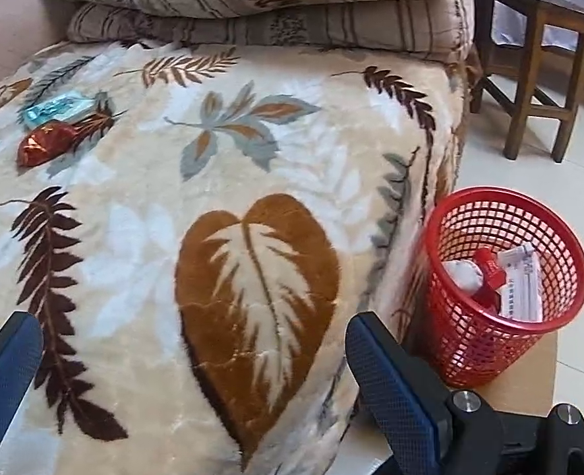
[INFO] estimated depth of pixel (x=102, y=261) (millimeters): 232
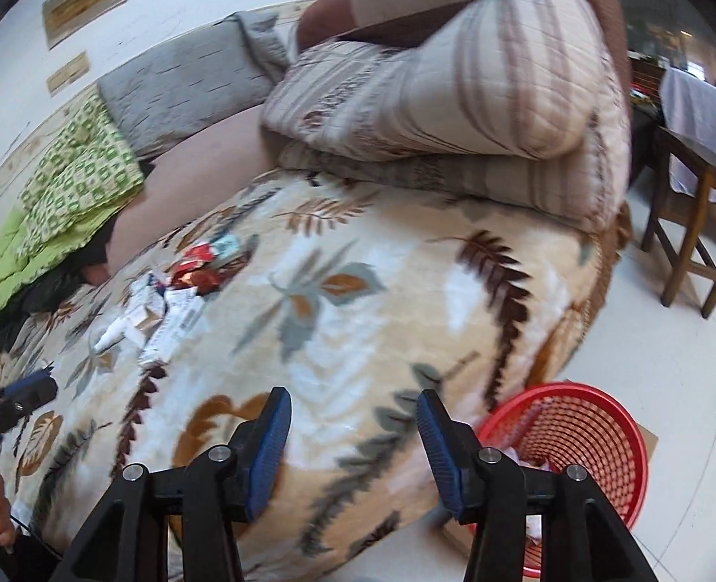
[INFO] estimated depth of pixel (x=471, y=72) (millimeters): 189
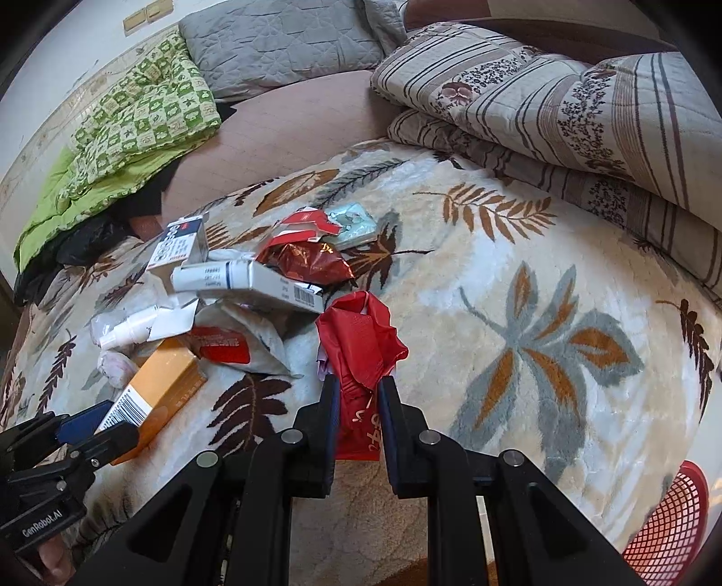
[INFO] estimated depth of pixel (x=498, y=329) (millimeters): 164
